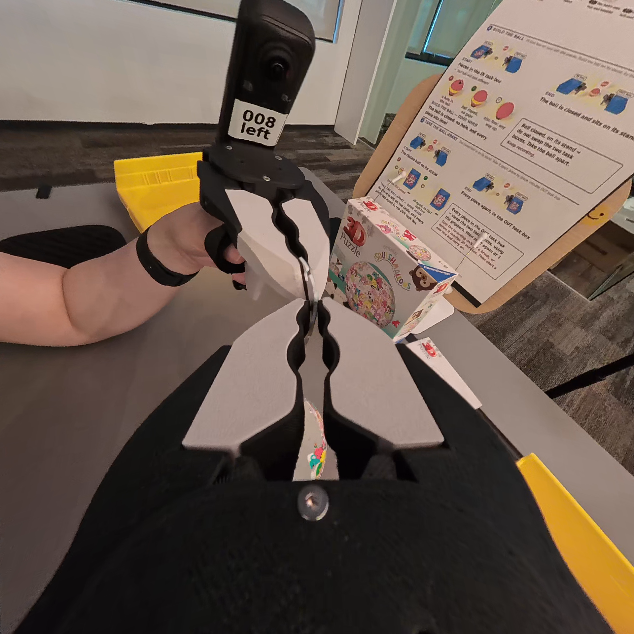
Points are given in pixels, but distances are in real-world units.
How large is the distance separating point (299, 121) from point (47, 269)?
3.47 meters

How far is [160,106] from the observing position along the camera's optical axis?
7.470 ft

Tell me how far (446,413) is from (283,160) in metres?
0.22

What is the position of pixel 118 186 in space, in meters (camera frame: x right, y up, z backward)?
(-0.392, 0.258, -0.526)

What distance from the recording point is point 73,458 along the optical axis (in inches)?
12.07

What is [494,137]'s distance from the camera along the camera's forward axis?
368 millimetres

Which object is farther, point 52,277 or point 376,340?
point 52,277

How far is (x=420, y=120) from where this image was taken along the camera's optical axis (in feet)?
1.41

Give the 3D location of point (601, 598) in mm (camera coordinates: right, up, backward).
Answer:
(312, -309, -292)

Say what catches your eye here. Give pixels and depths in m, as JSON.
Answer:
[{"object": "printed cardboard puzzle box", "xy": [387, 281], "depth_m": 0.405}]

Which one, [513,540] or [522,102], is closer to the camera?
[513,540]

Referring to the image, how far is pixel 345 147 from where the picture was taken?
3080 mm

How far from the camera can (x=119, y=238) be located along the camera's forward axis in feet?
1.64

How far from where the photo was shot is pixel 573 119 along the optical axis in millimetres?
318

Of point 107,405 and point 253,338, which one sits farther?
point 107,405

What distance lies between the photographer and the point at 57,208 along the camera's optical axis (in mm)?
536

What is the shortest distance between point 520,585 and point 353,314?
85 mm

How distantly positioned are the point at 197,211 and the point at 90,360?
30.0 cm
